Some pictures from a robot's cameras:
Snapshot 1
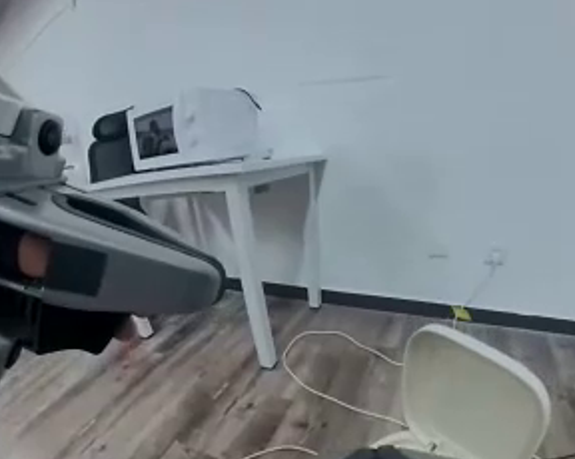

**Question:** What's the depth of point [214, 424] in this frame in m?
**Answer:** The distance between the camera and point [214, 424] comes out to 0.96 metres.

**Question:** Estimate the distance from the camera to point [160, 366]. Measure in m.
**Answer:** Point [160, 366] appears at a camera distance of 1.33 metres.

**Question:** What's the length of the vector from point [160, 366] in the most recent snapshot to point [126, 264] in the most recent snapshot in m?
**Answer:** The distance separating point [160, 366] in the most recent snapshot and point [126, 264] in the most recent snapshot is roughly 1.46 metres.

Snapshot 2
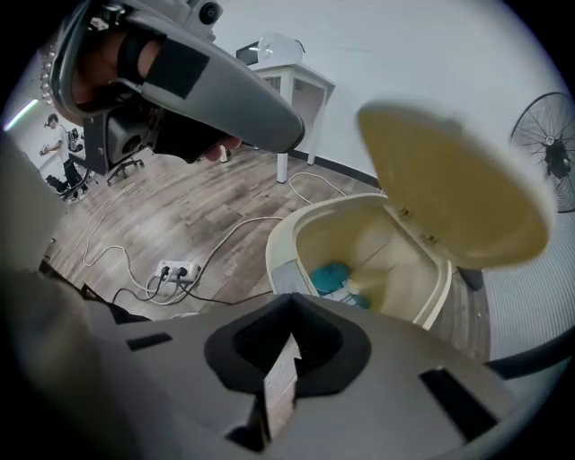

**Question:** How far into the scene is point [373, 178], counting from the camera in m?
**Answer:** As far as I can tell, point [373, 178] is 1.13 metres from the camera.

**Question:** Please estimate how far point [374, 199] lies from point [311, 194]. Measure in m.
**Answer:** The distance of point [374, 199] from point [311, 194] is about 0.77 metres.

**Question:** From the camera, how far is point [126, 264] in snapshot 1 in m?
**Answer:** Point [126, 264] in snapshot 1 has a depth from the camera of 0.12 metres.

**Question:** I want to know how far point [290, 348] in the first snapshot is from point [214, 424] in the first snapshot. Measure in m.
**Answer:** The Euclidean distance from point [290, 348] in the first snapshot to point [214, 424] in the first snapshot measures 0.49 metres.

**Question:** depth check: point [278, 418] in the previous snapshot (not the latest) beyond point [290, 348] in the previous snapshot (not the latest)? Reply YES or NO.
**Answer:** NO.

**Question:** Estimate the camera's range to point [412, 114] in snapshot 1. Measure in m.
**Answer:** The camera is separated from point [412, 114] in snapshot 1 by 1.22 metres.

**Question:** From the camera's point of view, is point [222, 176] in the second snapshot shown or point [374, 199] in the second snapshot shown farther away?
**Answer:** When point [374, 199] in the second snapshot shown and point [222, 176] in the second snapshot shown are compared by camera distance, the farther is point [222, 176] in the second snapshot shown.

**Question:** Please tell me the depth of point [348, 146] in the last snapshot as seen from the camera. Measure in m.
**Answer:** The depth of point [348, 146] in the last snapshot is 1.09 metres.

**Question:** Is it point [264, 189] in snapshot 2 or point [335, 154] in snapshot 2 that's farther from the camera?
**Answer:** Of point [264, 189] in snapshot 2 and point [335, 154] in snapshot 2, the one farther from the camera is point [335, 154] in snapshot 2.

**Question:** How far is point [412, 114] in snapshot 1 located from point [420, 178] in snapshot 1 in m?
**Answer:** The real-world distance between point [412, 114] in snapshot 1 and point [420, 178] in snapshot 1 is approximately 0.28 metres.

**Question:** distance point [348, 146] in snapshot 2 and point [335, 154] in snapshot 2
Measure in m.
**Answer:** Point [348, 146] in snapshot 2 and point [335, 154] in snapshot 2 are 0.16 metres apart.

